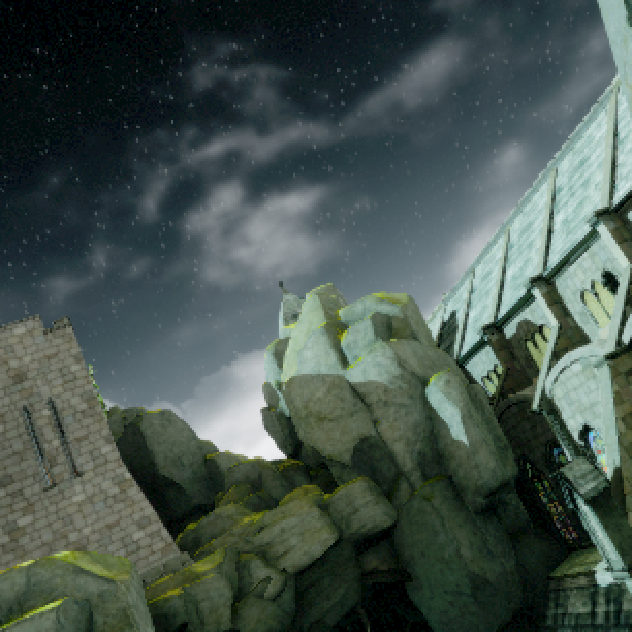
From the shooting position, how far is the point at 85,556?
797 inches

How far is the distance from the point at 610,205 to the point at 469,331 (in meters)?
17.2

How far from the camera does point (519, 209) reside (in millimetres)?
37345

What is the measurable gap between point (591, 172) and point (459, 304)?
18.4 meters

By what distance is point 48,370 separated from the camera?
102 ft

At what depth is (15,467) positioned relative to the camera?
29.5 meters

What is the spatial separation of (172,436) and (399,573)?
55.1 feet

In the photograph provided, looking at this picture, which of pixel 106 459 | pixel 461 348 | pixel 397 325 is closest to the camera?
pixel 106 459

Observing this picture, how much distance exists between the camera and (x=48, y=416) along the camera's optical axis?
30.4 meters

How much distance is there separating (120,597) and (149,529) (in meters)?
9.66

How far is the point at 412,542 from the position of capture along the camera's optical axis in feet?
93.1

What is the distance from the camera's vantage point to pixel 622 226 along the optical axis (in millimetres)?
24669

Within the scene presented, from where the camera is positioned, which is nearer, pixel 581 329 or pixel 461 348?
pixel 581 329

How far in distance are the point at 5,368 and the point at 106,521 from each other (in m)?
7.86

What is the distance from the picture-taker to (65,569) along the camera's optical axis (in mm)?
19209

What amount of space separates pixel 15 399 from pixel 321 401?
41.3ft

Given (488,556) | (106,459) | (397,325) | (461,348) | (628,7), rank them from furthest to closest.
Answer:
(461,348) > (397,325) > (106,459) > (488,556) > (628,7)

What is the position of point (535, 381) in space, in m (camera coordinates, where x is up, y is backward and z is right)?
(-3.00, -29.77, 10.43)

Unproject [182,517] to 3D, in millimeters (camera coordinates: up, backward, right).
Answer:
(-10781, -39034, -6696)

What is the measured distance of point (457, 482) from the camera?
28589mm

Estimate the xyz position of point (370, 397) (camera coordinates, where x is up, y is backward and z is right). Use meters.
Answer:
(-3.57, -30.11, 2.74)

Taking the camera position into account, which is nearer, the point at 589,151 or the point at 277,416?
the point at 589,151

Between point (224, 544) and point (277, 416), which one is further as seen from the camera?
point (277, 416)
